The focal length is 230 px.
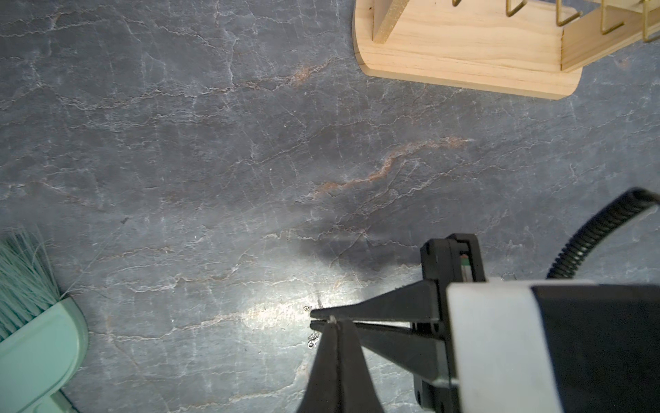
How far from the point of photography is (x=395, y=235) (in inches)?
9.23

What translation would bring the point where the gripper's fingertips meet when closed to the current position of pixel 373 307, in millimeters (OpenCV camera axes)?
(23, 4, 36)

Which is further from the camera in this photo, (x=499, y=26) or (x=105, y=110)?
(x=499, y=26)

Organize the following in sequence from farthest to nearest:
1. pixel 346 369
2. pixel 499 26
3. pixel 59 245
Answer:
pixel 499 26
pixel 59 245
pixel 346 369

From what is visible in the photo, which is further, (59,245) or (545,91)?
(545,91)

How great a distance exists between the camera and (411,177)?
0.236m

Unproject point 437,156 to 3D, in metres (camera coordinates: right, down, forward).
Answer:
(0.109, -0.046, 0.241)

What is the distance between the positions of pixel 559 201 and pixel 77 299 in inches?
19.05

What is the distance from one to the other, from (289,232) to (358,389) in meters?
0.164

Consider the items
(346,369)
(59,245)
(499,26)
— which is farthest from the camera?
(499,26)

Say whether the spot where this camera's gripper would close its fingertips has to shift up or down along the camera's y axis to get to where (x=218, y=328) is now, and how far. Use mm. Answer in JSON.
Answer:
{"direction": "down", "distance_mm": 55}

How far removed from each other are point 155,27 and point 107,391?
29.3cm

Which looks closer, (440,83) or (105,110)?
(105,110)

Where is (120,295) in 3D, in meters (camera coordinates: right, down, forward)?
(-0.181, 0.073, 0.197)

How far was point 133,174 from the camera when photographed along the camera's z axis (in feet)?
0.647

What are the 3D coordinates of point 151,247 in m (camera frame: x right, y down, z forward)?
(-0.157, 0.036, 0.200)

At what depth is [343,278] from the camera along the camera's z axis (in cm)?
22.7

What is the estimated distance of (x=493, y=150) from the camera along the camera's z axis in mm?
251

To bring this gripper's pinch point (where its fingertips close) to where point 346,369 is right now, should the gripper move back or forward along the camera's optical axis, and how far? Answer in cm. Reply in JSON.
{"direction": "back", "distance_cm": 2.6}

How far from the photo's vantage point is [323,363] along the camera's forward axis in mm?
71

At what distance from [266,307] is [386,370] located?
0.136 metres

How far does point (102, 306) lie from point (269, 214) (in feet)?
0.508

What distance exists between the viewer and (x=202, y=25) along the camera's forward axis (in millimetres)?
204

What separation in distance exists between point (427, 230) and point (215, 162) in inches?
8.44

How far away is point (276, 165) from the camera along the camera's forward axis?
21.5cm

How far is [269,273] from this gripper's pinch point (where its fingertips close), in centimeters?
13.5

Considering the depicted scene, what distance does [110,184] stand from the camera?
0.638 ft
